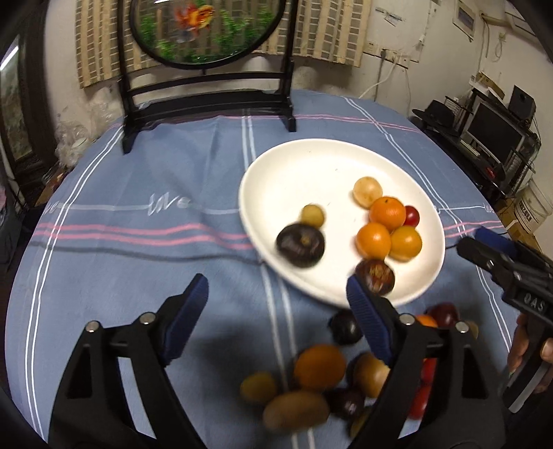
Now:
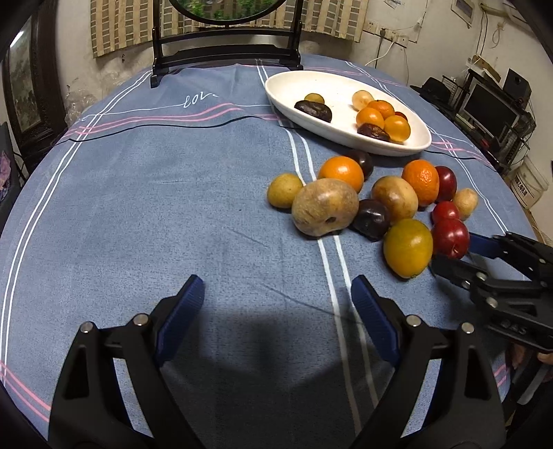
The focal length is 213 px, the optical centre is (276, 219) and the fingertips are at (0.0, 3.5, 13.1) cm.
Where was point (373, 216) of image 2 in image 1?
[348, 410]
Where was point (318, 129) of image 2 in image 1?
[303, 285]
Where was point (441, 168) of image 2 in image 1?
[442, 309]
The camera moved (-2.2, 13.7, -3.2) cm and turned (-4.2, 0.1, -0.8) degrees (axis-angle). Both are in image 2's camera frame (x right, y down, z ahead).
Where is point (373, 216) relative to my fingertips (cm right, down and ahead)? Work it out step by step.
Match in image 1: (348, 410)
Lens distortion: too large to triangulate
Estimated depth ≈ 14.1 cm
Right of the camera ≈ 6.9 cm
Down from the camera ≈ -0.2 cm
From the fingertips = (right, down, depth) - fingertips = (6.9, -0.2, 14.1) - (0.0, 3.5, 13.1) = (6.9, -3.7, 1.0) cm
Between the fingers? no
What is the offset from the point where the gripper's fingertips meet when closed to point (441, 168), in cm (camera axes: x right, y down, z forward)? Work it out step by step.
Match in image 1: (442, 309)
Lens distortion: too large to triangulate
Estimated depth ≈ 17.8 cm
Right of the camera ≈ 18.3 cm
Down from the camera ≈ -5.6 cm
From the fingertips = (right, down, depth) - fingertips = (18.3, -5.6, 17.8) - (0.0, 3.5, 13.1) = (18.3, -9.1, 4.7) cm
Between the fingers? no
